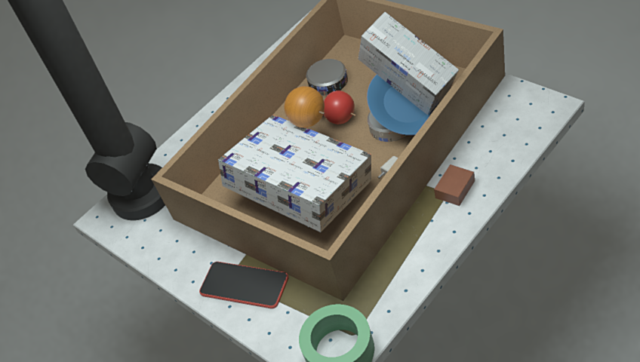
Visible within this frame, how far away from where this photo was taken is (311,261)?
4.338 ft

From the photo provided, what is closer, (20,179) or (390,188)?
(390,188)

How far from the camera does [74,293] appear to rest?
7.674 ft

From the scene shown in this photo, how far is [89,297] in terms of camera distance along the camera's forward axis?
2.32 meters

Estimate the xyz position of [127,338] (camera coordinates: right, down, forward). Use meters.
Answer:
(-0.522, 0.428, 2.198)

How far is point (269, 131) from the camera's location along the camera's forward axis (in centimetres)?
151.4

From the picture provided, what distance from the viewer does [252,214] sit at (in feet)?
5.01

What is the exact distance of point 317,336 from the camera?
130.9 centimetres

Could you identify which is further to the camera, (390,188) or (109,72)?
(109,72)

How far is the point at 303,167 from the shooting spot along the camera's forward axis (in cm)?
143.2

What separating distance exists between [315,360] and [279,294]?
0.580 ft

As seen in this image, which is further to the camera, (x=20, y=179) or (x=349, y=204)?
(x=20, y=179)

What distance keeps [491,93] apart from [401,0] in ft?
4.60

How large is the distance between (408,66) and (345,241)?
1.217 feet

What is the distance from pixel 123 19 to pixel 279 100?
5.654ft

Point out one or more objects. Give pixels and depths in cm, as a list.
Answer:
- can [327,76]: 169.0 cm
- box [296,171]: 142.3 cm

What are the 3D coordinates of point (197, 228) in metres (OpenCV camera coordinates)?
(-0.230, 0.090, 1.524)

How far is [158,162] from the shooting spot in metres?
1.68
